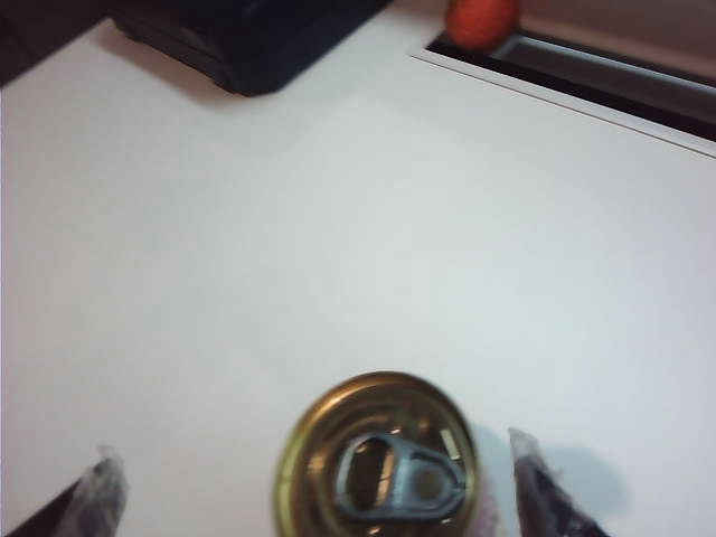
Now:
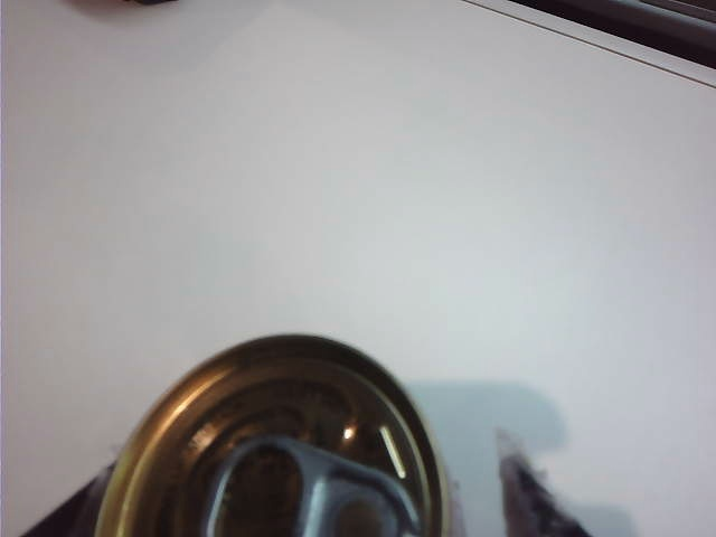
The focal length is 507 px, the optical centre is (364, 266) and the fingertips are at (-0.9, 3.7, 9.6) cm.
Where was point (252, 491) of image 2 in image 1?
[365, 464]
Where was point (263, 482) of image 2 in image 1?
[371, 459]
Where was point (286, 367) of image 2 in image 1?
[388, 390]
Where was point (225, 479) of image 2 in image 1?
[349, 456]
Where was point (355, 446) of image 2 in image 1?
[426, 440]
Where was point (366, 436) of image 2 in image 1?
[433, 435]
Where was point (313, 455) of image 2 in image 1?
[401, 444]
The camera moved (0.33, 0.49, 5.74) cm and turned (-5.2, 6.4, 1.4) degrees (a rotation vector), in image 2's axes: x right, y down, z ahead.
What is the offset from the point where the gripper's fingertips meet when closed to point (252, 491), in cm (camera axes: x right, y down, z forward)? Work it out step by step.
In image 1: (365, 464)
Lens distortion: small
With the camera's turn undone = (365, 464) rotated by (5.2, -6.4, -1.4) degrees = (313, 414)
Shift in y = 414 - 491 = -77 px
Pixels from centre = 414 - 266 = 148 px
Depth = (focal length × move down - pixels from centre × move ahead) / shift = (507 × 0.49 - 148 × 5.74) / (-77) = (248.43 - 849.52) / (-77) = -601.09 / (-77) = 7.8 cm
Right of the camera = (x - centre x) × depth / focal length = (252 - 364) × 7.8 / 507 = -1.7 cm
Down from the camera = (y - centre y) × depth / focal length = (491 - 266) × 7.8 / 507 = 3.5 cm
Offset = (right, down, depth) - fingertips = (-1.7, 3.5, 7.8) - (-0.9, 3.7, 9.6) = (-0.8, -0.2, -1.8) cm
Between the fingers? maybe
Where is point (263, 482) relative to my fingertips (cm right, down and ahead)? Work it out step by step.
In image 1: (371, 459)
Lens distortion: small
With the camera's turn undone = (371, 459) rotated by (5.2, -6.4, -1.4) degrees = (319, 409)
Shift in y = 409 - 482 = -73 px
Pixels from centre = 409 - 266 = 143 px
Depth = (focal length × move down - pixels from centre × move ahead) / shift = (507 × 0.49 - 143 × 5.74) / (-73) = (248.43 - 820.82) / (-73) = -572.39 / (-73) = 7.8 cm
Right of the camera = (x - centre x) × depth / focal length = (263 - 364) × 7.8 / 507 = -1.6 cm
Down from the camera = (y - centre y) × depth / focal length = (482 - 266) × 7.8 / 507 = 3.3 cm
Offset = (right, down, depth) - fingertips = (-1.6, 3.3, 7.8) - (-0.9, 3.7, 9.6) = (-0.7, -0.4, -1.8) cm
Between the fingers? maybe
